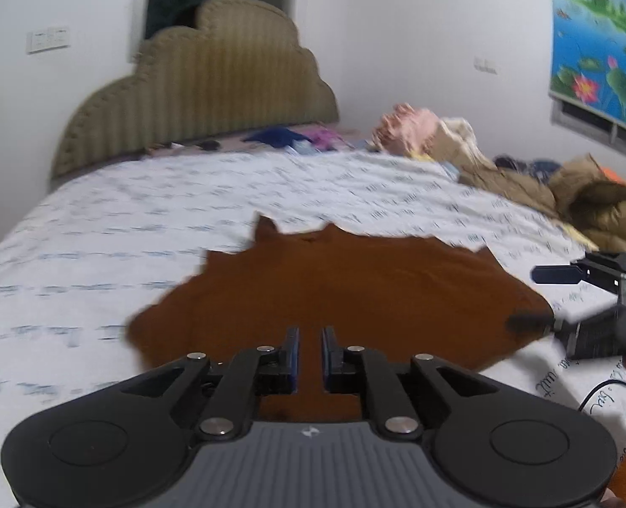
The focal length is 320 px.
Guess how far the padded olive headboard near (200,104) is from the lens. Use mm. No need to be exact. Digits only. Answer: 1273
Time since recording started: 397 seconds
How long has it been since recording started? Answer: It has been 397 seconds since recording started.
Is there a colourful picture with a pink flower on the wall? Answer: Yes, a bright blue picture with a pink flower hangs on the wall at the right.
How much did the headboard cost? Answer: I can't tell the headboard's price from a photo.
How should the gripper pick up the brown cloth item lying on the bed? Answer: Pinch a fold of the fabric gently and lift it slowly so it doesn't bunch up or snag.
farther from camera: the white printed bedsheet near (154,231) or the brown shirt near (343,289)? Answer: white printed bedsheet
